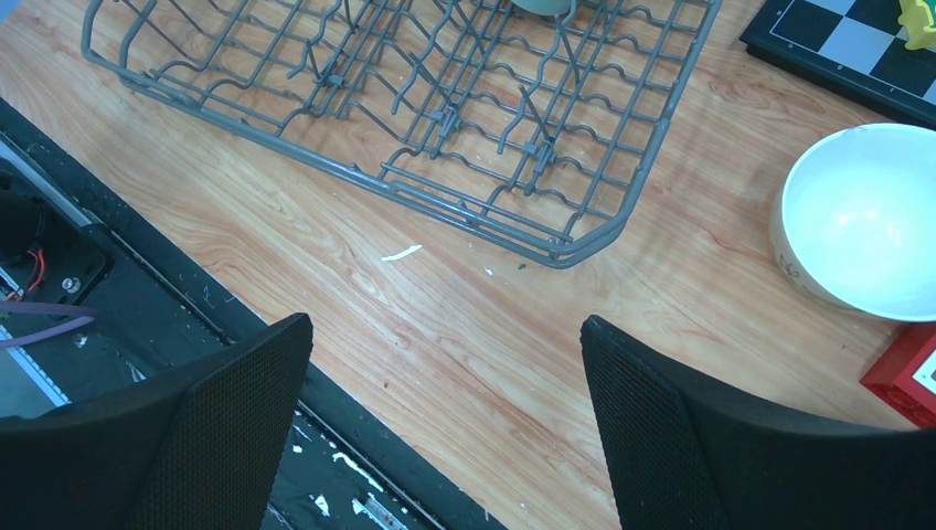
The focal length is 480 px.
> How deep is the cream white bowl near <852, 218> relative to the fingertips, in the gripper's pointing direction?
About 14.9 centimeters along the axis.
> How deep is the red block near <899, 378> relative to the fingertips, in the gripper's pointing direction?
About 4.5 centimeters along the axis.
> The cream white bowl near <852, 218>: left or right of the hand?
Right, I think.
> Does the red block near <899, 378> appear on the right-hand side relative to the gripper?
Yes.
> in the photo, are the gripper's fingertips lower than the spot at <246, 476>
No.
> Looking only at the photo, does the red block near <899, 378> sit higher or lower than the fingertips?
In the photo, the red block near <899, 378> appears lower than the fingertips.
